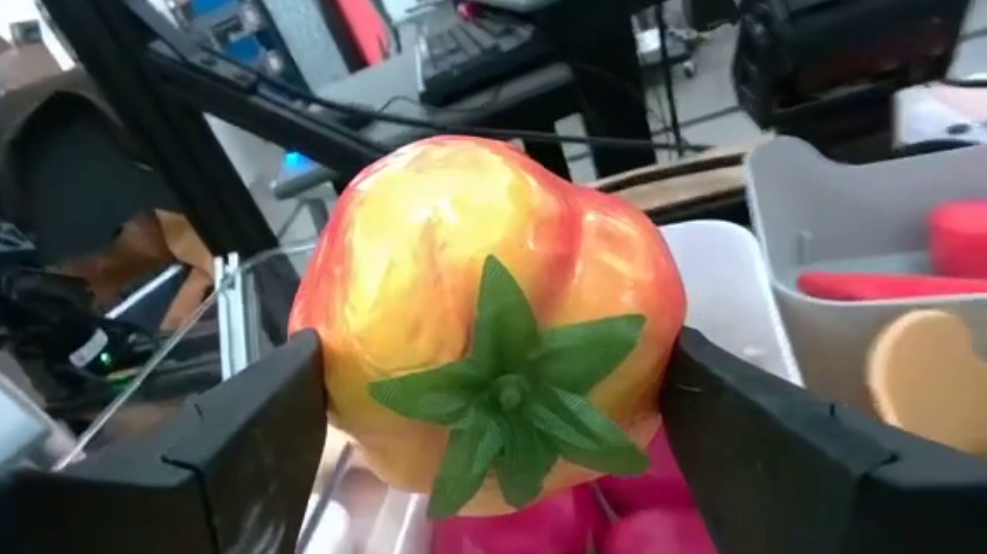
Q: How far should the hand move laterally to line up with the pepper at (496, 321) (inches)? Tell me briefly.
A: Roughly 0.1 inches left.
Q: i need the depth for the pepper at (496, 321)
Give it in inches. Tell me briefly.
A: Close to 3.4 inches.
